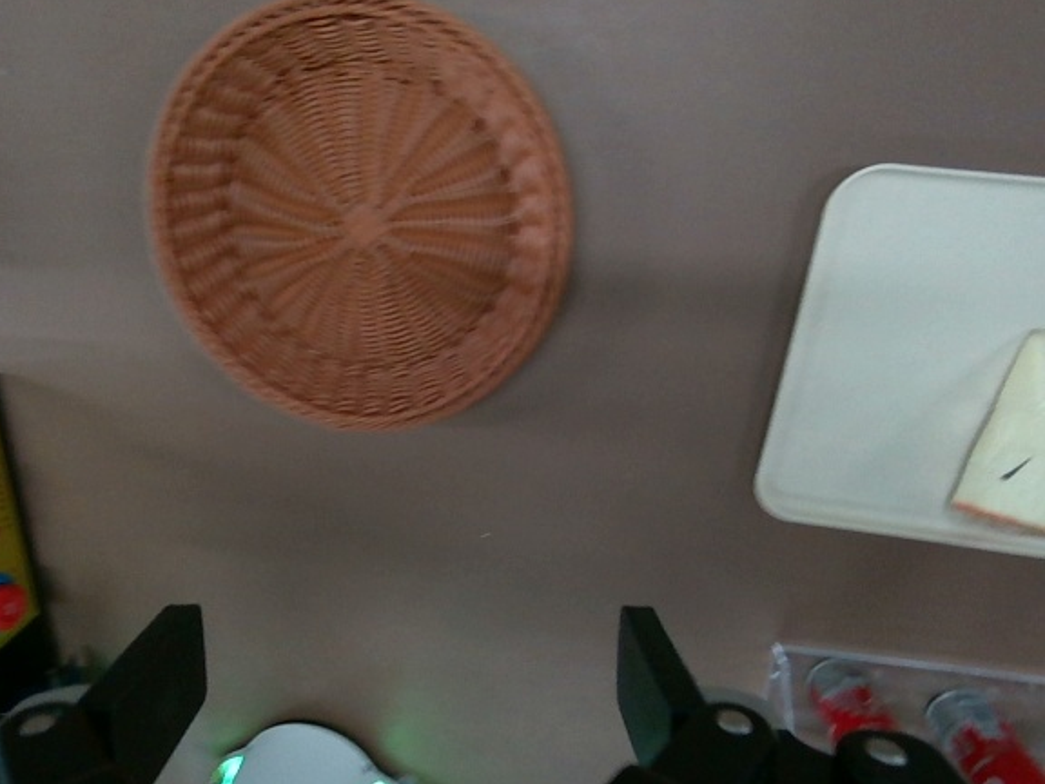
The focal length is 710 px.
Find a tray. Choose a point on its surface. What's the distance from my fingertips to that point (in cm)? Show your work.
Where the fingertips would meet: pixel (417, 616), depth ≈ 16.3 cm
Tray: pixel (900, 347), depth ≈ 49.5 cm
Ahead = object depth - fingertip depth = 49.5 - 16.3 = 33.2 cm
Right of the fingertips ≈ 31.7 cm
Down from the fingertips ≈ -8.3 cm
Distance = √(ahead² + right² + down²) = √(33.2² + 31.7² + (-8.3)²) = 46.6 cm
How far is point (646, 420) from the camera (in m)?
0.543
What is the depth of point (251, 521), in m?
0.636
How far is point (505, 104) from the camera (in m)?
0.442
